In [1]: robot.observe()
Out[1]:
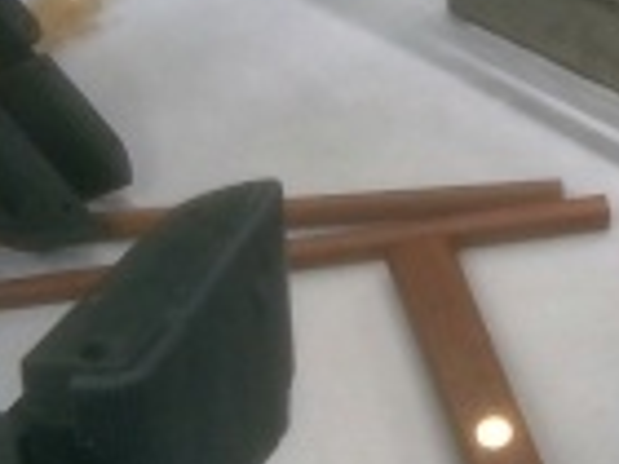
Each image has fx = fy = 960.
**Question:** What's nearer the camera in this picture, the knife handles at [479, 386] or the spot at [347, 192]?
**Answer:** knife handles at [479, 386]

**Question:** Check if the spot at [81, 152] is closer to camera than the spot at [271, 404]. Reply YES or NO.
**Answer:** NO

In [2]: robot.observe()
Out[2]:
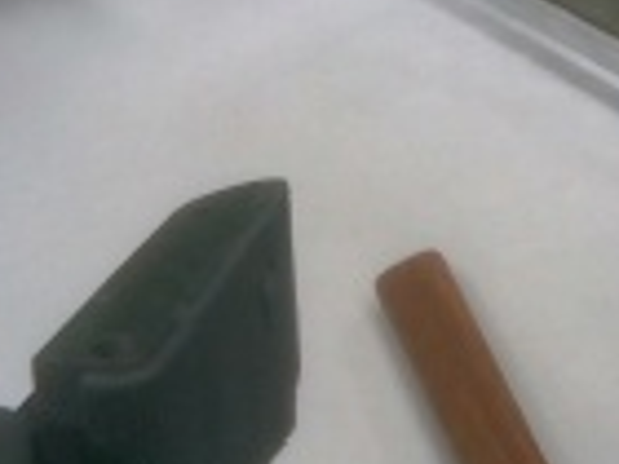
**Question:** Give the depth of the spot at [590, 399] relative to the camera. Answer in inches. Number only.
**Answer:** 7.5

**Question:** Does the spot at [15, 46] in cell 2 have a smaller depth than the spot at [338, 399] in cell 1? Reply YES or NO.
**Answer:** NO

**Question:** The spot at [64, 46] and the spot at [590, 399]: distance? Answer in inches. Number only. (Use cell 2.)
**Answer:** 7.7

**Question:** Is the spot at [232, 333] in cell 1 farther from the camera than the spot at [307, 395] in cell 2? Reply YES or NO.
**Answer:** NO

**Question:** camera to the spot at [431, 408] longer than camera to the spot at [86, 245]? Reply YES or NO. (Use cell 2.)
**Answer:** NO

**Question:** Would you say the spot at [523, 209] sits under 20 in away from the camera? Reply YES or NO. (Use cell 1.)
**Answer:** YES

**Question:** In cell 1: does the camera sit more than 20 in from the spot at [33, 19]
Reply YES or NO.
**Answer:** NO

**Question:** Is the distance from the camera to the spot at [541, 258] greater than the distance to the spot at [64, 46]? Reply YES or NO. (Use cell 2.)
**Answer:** NO

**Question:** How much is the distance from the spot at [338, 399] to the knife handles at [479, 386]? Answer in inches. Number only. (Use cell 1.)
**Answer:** 1.3

